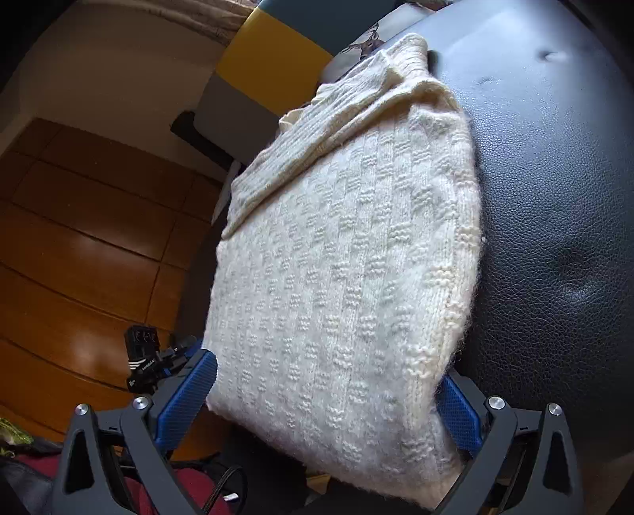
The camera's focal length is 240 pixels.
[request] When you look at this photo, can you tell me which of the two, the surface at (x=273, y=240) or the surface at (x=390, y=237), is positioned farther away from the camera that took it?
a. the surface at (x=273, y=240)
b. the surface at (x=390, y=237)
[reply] a. the surface at (x=273, y=240)
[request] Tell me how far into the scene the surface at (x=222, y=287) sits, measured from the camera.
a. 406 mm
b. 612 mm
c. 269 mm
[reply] a. 406 mm
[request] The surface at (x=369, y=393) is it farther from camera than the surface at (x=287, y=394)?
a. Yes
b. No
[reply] b. No
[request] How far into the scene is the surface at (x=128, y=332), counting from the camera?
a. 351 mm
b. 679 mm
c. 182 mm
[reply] a. 351 mm
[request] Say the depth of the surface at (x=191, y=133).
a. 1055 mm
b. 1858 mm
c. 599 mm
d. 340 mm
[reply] a. 1055 mm
